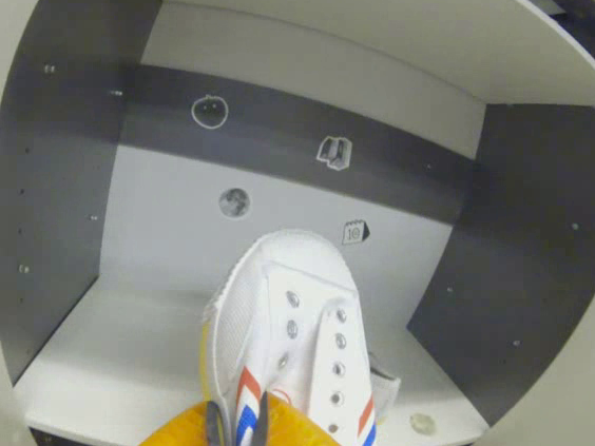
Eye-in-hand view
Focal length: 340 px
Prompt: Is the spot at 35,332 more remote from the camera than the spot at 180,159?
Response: No

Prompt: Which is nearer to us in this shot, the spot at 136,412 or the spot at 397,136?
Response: The spot at 136,412

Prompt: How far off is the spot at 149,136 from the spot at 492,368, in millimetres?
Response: 478 mm

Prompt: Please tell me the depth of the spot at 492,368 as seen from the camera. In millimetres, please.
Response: 300 mm

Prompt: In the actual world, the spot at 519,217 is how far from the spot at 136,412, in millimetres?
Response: 427 mm

